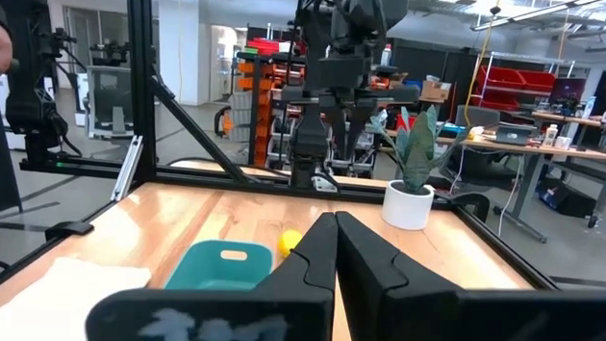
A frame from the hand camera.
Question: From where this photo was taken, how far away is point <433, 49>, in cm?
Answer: 413.2 centimetres.

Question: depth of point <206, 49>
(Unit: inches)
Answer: Its depth is about 190.7 inches.

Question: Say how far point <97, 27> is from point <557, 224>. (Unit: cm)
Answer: Somewhere around 574.0 centimetres.

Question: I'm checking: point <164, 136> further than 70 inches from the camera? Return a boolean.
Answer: true

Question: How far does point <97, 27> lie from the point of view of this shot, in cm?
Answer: Maybe 409.1 centimetres.

